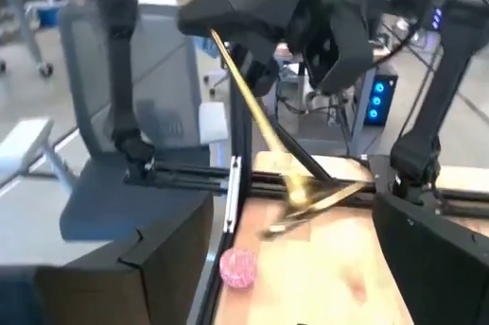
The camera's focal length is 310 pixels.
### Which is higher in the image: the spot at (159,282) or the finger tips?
the finger tips

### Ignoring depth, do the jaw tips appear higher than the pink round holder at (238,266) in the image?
yes

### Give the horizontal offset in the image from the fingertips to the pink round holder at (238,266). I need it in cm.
left by 6.0 cm

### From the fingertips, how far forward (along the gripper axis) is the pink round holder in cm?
30.6 cm

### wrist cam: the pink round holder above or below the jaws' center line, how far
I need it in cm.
down by 29.3 cm

